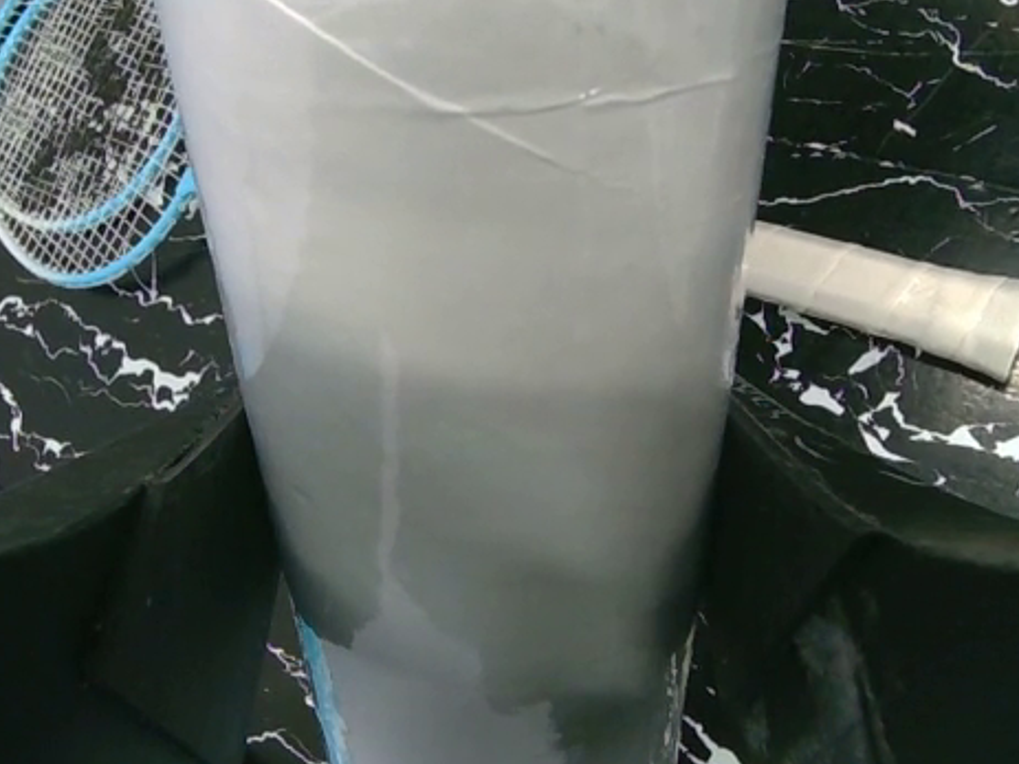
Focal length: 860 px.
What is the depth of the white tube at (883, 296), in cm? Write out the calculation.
True size ≈ 2.6 cm
Edges: (872, 333), (897, 255)
Size in pixels = √((897 - 872)² + (333 - 255)²) = 82 px
Depth = focal length × true size / size in pixels = 860 × 2.6 / 82 = 27.3 cm
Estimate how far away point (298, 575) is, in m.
0.111
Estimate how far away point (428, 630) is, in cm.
10.1
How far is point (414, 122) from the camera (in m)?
0.071
